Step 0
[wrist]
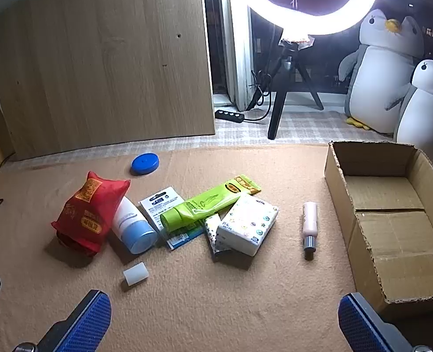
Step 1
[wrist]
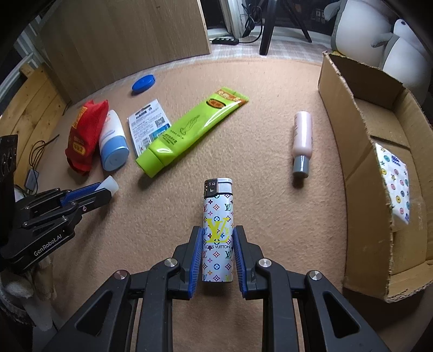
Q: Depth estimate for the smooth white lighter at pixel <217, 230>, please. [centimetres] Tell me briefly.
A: The depth is 11.8 cm.
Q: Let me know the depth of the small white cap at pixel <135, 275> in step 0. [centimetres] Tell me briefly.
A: I'd estimate 30.3 cm.
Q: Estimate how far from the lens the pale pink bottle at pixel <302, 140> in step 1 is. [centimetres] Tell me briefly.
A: I'd say 13.8 cm.
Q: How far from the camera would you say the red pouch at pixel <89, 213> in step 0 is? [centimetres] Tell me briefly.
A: 33.4 cm, roughly.
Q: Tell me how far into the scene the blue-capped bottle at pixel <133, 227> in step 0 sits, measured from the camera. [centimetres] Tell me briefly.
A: Somewhere near 34.1 cm.
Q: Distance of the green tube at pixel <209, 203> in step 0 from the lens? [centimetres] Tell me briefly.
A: That's 37.4 cm.
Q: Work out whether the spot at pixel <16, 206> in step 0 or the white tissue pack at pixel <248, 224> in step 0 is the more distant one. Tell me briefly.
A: the spot at pixel <16, 206> in step 0
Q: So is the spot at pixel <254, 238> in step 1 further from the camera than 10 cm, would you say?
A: Yes
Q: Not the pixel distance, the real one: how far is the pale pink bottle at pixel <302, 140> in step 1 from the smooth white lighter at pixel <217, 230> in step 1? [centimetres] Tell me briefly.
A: Somewhere around 11.0 cm.
